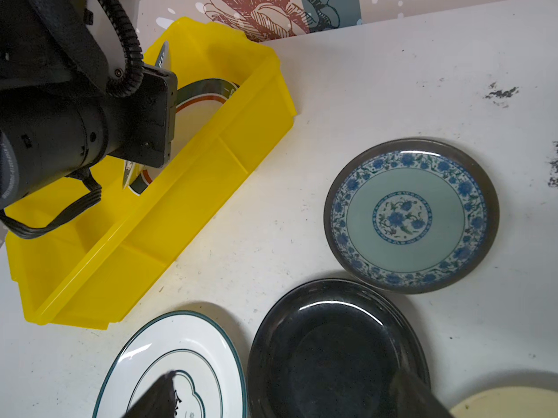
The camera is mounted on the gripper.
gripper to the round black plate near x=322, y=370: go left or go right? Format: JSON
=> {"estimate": "right"}
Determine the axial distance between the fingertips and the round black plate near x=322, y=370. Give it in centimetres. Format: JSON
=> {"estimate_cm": 12}
